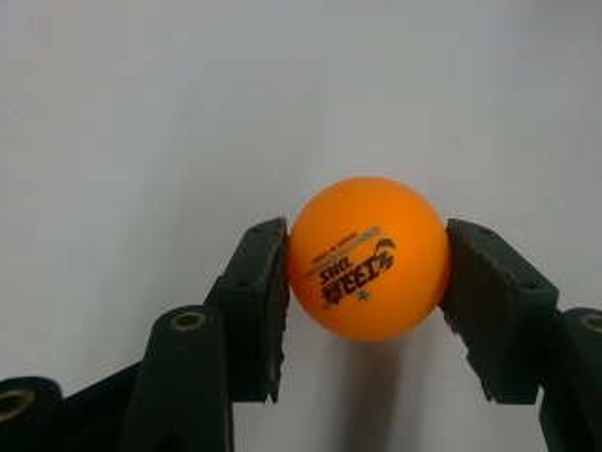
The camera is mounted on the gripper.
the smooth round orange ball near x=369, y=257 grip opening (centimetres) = 3.4
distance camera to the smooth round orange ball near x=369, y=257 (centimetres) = 7.5
